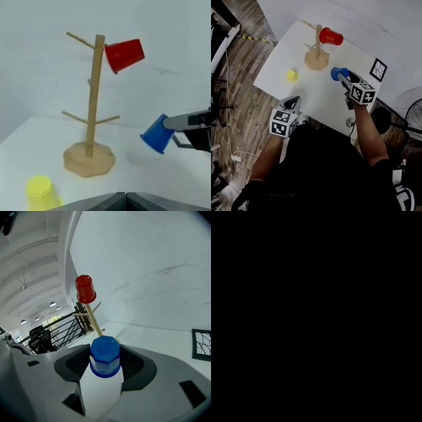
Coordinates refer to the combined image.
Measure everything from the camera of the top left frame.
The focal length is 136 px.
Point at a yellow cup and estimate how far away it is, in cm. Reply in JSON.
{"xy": [42, 190], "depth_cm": 20.6}
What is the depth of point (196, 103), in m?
0.65
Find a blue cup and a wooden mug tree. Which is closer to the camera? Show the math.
Blue cup: at (157, 133), depth: about 29.3 cm
Wooden mug tree: at (91, 126), depth: about 36.0 cm
Depths: 29.3 < 36.0
Answer: blue cup
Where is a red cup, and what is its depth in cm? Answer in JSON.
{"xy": [125, 55], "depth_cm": 27.0}
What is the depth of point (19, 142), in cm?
41.0
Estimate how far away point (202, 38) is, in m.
0.51
